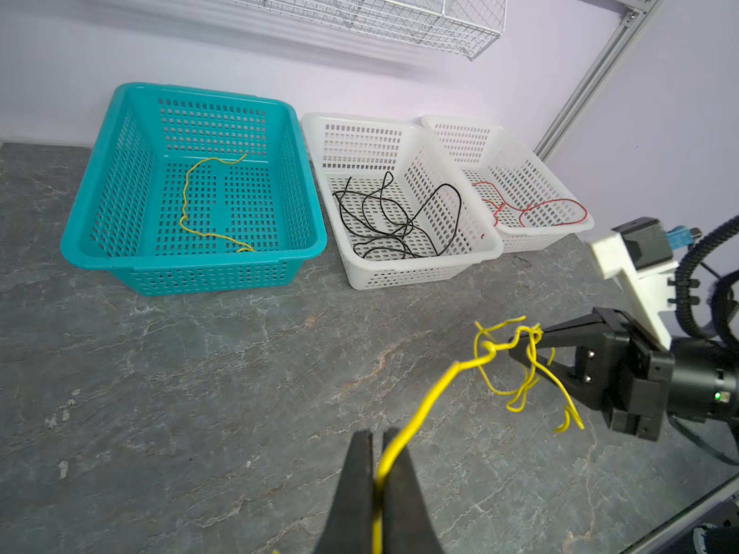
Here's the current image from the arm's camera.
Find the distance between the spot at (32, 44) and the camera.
approx. 439 millimeters
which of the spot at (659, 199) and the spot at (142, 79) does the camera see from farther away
the spot at (659, 199)
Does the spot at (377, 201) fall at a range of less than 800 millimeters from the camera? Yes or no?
yes
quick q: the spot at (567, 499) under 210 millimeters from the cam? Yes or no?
no
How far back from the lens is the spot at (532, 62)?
approx. 686 millimeters
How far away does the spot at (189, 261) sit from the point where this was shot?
approx. 326 millimeters
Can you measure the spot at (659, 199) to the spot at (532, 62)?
approx. 391 millimeters
